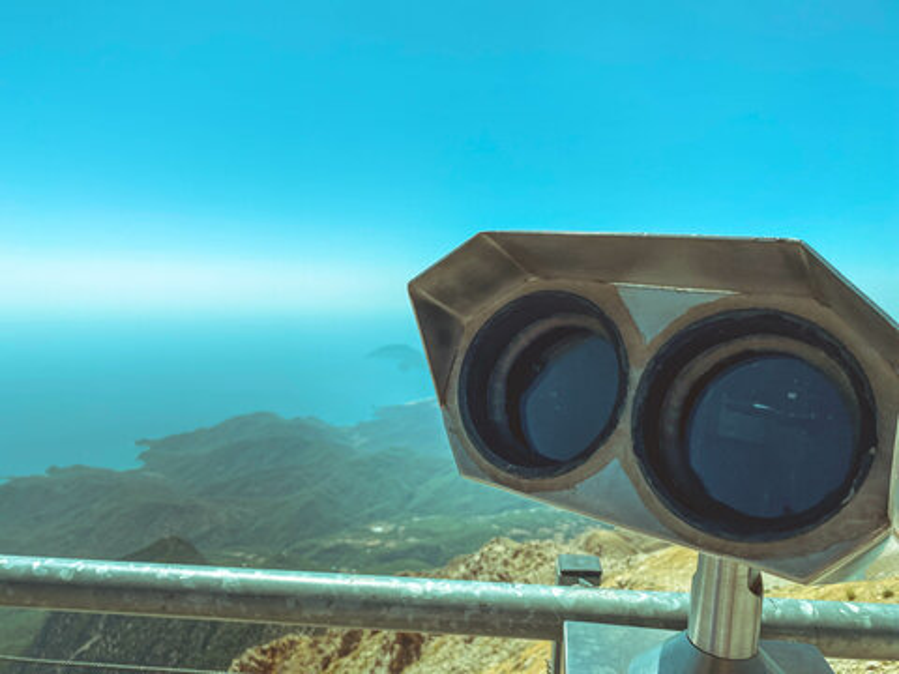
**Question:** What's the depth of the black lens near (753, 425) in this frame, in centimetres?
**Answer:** The black lens near (753, 425) sits 41.9 cm from the camera.

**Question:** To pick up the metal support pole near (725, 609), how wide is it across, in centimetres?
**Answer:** The true width of the metal support pole near (725, 609) is 4.2 cm.

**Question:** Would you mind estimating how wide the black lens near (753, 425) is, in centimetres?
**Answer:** To fit around the black lens near (753, 425), the fingers should spread 12.3 cm.

